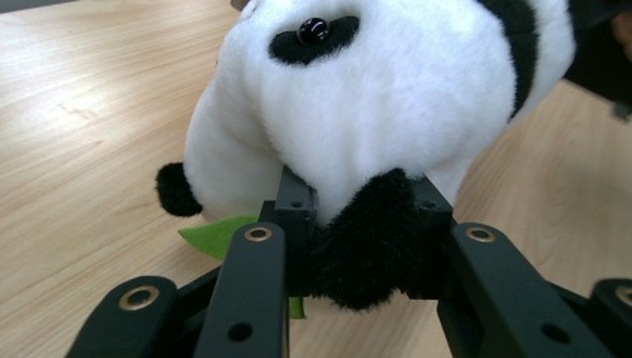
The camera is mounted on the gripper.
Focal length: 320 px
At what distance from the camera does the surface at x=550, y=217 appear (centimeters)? About 26.5 cm.
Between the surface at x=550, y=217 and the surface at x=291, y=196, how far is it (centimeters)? About 27.0 cm.
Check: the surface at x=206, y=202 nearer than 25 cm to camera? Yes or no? Yes.
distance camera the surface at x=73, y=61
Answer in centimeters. About 26.3 cm.
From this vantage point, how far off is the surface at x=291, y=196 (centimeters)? About 8.5 cm.
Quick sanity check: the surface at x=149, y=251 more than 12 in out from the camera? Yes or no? No.
